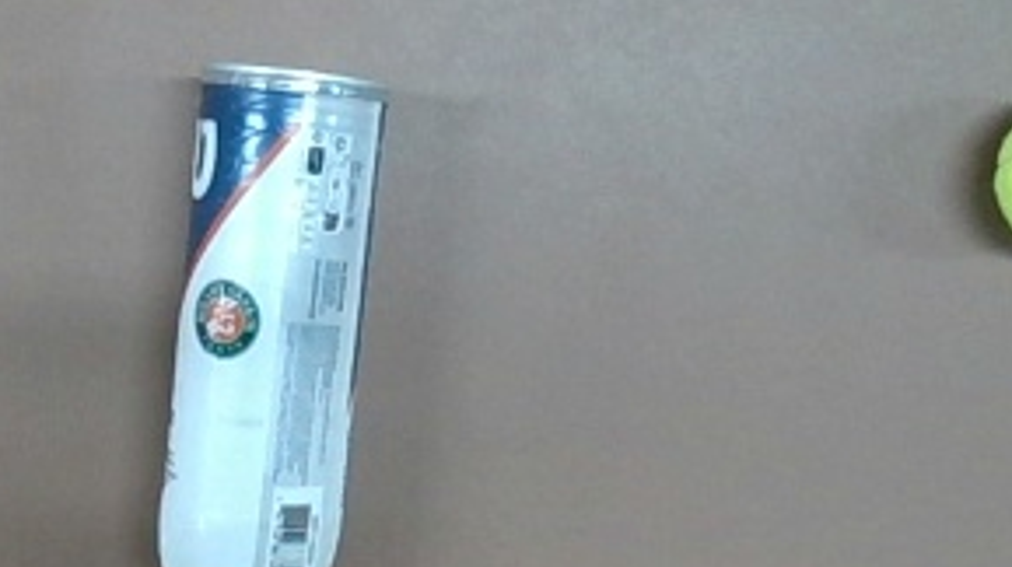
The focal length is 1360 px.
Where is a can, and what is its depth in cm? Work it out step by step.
Pixel: (288, 134)
Endpoints: (178, 328), (359, 346)
Size in the image = √((359 - 178)² + (346 - 328)²) = 182 px
True size ≈ 7.3 cm
Depth = focal length · true size / size in the image = 1360 · 7.3 / 182 = 54.5 cm
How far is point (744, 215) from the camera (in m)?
0.58
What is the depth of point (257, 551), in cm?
54.5
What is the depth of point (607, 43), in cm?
56.5
